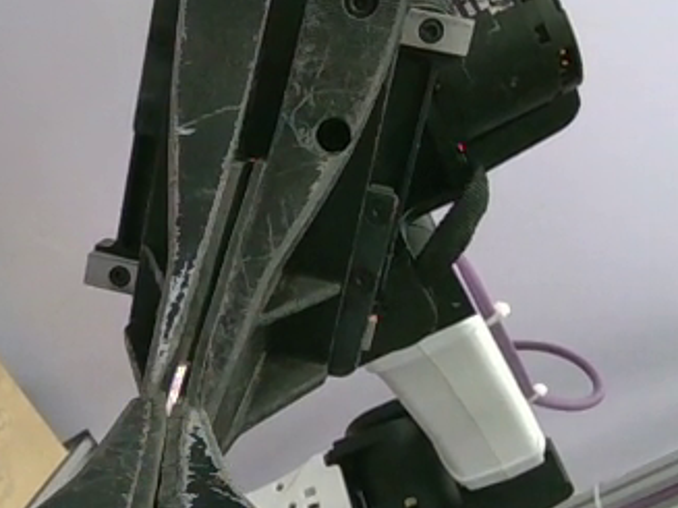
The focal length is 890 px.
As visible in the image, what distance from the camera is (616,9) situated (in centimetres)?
76.0

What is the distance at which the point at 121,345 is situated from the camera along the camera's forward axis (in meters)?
0.88

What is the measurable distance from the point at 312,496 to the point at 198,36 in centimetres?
42.3

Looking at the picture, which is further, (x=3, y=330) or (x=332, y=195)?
(x=3, y=330)

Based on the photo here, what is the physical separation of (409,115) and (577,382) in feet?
2.14

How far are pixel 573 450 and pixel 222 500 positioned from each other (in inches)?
31.89

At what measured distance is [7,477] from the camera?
2.605ft

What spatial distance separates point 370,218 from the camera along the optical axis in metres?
0.23

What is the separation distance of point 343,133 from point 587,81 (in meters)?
0.62

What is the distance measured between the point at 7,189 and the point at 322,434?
15.41 inches

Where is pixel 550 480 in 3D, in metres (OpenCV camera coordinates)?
(0.118, 0.129, 0.526)

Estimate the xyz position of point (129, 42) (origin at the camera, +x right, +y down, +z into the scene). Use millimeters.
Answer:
(-189, -190, 788)

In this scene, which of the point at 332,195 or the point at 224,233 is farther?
the point at 332,195

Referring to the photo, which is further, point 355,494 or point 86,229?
point 86,229

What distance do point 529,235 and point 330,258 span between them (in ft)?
2.00

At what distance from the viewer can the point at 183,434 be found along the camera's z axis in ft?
0.40

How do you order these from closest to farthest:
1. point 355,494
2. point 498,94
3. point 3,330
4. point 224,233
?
point 224,233 < point 498,94 < point 355,494 < point 3,330

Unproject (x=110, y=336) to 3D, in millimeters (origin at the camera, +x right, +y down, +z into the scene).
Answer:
(-230, 84, 874)

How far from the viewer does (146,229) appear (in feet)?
0.73

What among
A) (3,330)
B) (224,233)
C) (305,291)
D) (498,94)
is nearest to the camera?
(224,233)

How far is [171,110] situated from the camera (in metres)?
0.20

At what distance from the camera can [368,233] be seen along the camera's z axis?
0.23 meters

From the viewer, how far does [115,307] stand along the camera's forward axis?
85.6 centimetres
